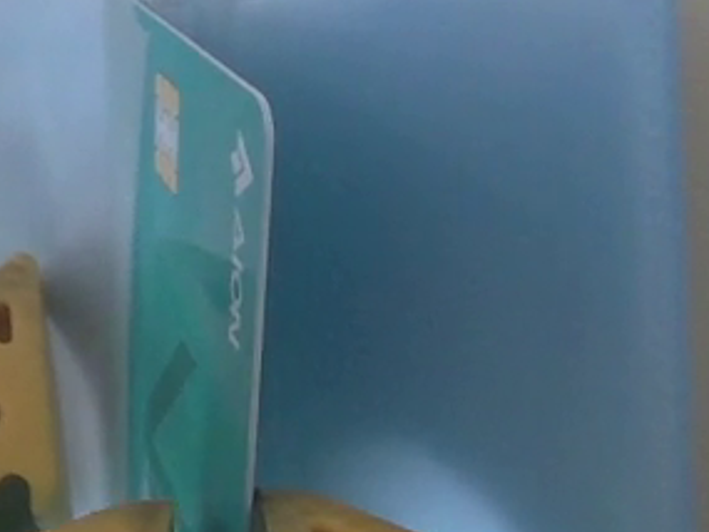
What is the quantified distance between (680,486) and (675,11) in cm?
4.4

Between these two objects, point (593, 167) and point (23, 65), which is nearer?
point (593, 167)

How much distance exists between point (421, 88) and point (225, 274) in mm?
28

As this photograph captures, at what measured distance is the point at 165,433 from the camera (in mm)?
110

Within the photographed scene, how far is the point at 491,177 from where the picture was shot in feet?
0.326

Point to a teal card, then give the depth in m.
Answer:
[200,269], 0.100 m

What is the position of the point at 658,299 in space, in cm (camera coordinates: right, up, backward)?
(2.7, -0.3, -9.4)

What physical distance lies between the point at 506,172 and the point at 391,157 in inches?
0.52

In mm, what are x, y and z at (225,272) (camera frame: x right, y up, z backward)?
(-13, -1, -94)

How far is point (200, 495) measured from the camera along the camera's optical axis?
10.1 centimetres

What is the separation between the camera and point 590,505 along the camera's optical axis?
0.340ft

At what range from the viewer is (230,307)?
0.310ft

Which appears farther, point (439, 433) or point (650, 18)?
point (439, 433)

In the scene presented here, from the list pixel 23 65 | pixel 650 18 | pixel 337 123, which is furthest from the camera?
pixel 23 65

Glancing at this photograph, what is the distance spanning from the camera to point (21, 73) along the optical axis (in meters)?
0.141

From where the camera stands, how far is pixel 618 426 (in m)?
0.099

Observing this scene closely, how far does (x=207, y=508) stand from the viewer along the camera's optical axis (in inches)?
3.88
